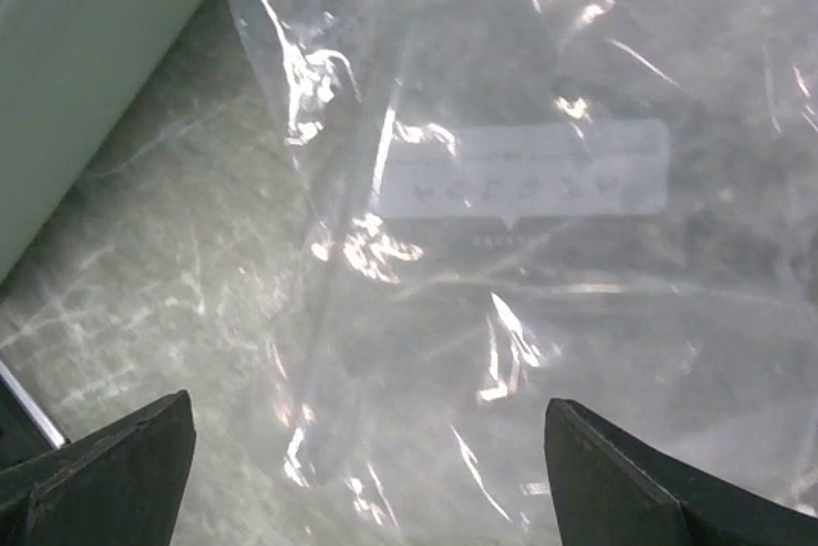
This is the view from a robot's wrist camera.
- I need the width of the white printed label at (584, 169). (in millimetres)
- Around 38 millimetres.
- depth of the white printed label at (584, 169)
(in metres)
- Around 0.277 metres.
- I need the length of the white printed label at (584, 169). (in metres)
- Around 0.122 metres.
